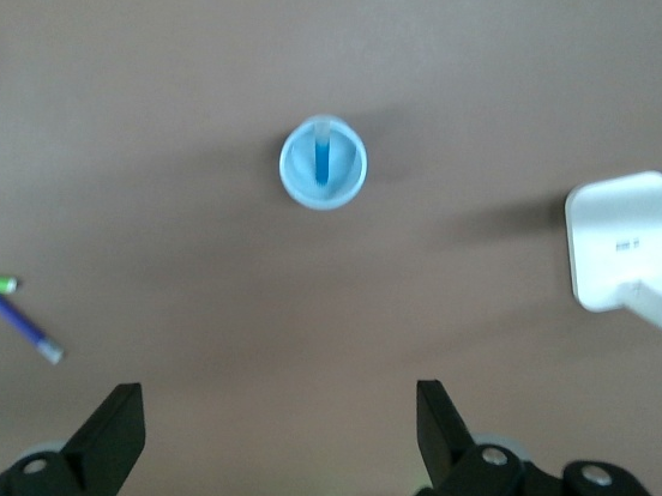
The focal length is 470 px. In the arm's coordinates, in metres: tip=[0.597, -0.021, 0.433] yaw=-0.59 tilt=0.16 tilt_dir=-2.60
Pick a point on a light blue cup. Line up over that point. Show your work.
Light blue cup: pixel (301, 191)
Spot straight below the gripper: (322, 179)
Error right in the image ≈ -0.021 m
Error up in the image ≈ -0.003 m
Image right, in the arm's axes = (cos(yaw), sin(yaw)) = (cos(-0.59), sin(-0.59)) = (0.831, -0.556)
Image up, in the arm's axes = (-sin(yaw), cos(yaw)) = (0.556, 0.831)
Move = error right × image right + error up × image up = -0.021 × (0.831, -0.556) + (-0.003) × (0.556, 0.831) = (-0.019, 0.009) m
Target = tip + move = (0.597, -0.021) + (-0.019, 0.009) = (0.578, -0.012) m
Distance to move = √((-0.019)² + 0.009²) = 0.021 m
Already lined up (within 0.02 m)? 0.021 ≥ 0.02, so no
